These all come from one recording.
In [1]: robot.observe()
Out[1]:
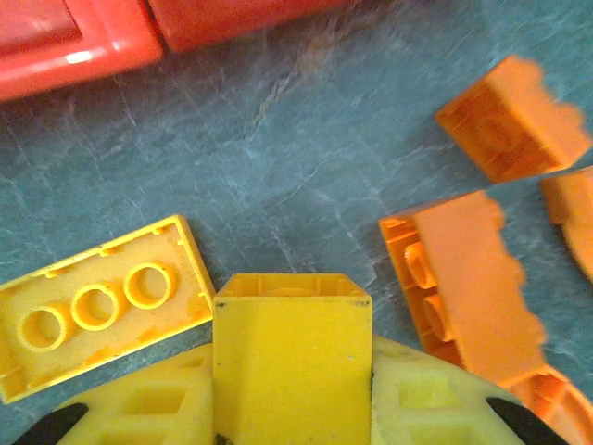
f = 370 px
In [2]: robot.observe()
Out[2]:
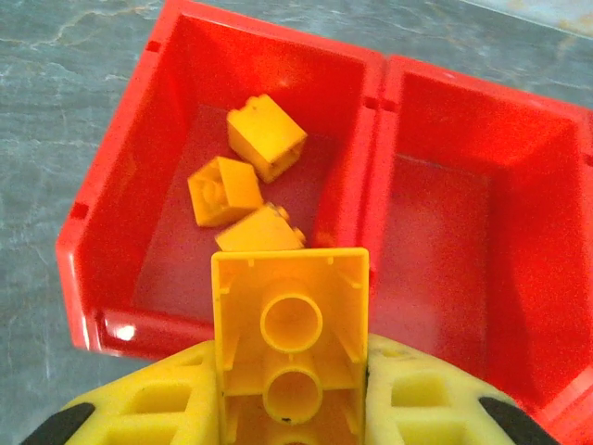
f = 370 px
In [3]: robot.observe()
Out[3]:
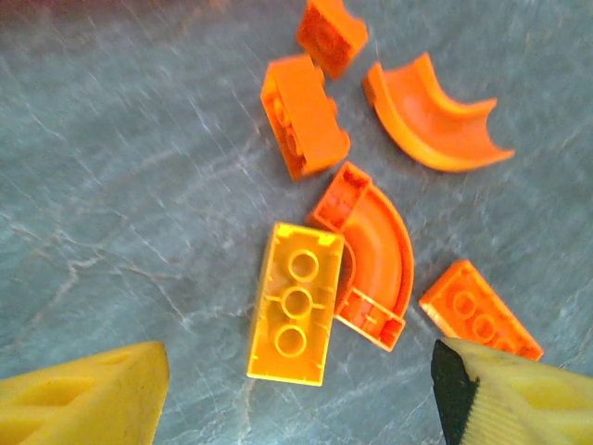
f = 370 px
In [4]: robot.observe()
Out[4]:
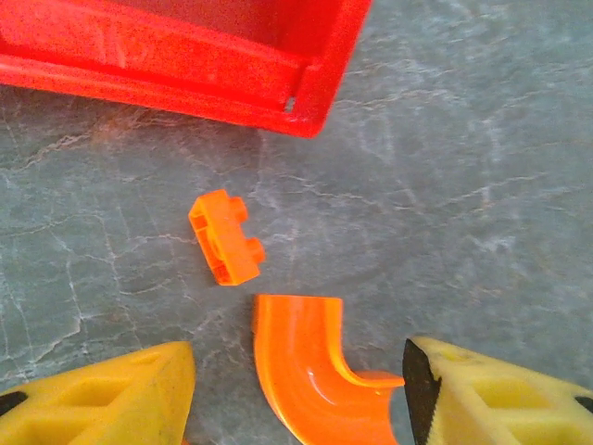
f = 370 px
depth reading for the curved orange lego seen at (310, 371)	0.143 metres
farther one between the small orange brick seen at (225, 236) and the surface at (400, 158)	the surface at (400, 158)
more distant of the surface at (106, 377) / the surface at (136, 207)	the surface at (136, 207)
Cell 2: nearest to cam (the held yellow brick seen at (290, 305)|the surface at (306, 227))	the held yellow brick seen at (290, 305)
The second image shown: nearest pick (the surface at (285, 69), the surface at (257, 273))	the surface at (257, 273)
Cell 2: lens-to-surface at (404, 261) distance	0.240 metres
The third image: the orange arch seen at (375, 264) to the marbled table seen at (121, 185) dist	0.124 metres
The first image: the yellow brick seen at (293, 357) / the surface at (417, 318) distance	0.063 metres
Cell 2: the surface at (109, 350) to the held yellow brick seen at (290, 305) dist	0.142 metres
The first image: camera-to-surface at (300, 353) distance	0.070 metres
